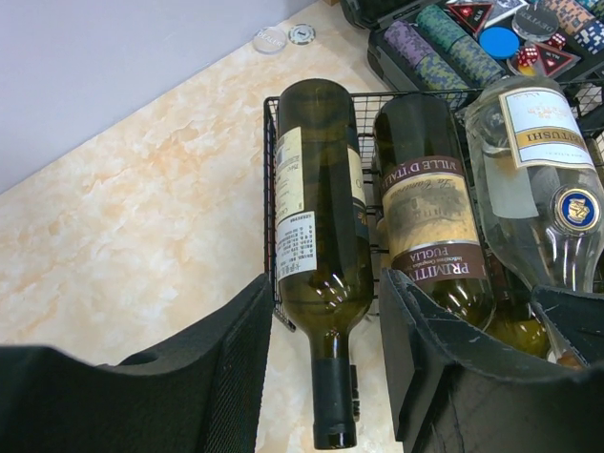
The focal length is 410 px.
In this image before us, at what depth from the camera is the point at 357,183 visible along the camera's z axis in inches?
13.00

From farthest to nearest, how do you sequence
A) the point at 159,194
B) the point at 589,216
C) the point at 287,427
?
the point at 159,194 > the point at 287,427 > the point at 589,216

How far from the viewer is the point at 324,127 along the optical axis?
341mm

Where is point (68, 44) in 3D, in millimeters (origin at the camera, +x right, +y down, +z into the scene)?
(-259, -203, 474)

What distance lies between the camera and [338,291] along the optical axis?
0.961 feet

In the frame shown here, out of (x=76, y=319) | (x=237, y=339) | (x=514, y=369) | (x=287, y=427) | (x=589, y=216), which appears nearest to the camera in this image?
(x=514, y=369)

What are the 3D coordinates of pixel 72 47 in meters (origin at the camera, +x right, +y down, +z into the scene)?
(-0.257, -0.202, 0.479)

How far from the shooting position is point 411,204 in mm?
311

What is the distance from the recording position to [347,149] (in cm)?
33.8

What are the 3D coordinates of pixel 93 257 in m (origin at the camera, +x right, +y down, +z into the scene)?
(-0.250, 0.038, 0.510)

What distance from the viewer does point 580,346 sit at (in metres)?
0.246

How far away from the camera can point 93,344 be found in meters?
0.469

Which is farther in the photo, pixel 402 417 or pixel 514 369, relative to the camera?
pixel 402 417

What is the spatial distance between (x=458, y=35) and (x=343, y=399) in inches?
18.07

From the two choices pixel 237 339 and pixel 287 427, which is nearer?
pixel 237 339

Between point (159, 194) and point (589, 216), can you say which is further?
point (159, 194)

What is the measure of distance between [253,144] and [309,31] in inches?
8.29

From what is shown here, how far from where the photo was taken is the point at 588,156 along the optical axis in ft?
0.977

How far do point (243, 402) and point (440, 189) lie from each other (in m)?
0.255

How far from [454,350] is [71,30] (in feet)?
1.757

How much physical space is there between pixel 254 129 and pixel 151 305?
259mm

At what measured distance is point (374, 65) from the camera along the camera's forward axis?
22.14 inches

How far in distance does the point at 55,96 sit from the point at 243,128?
223 mm
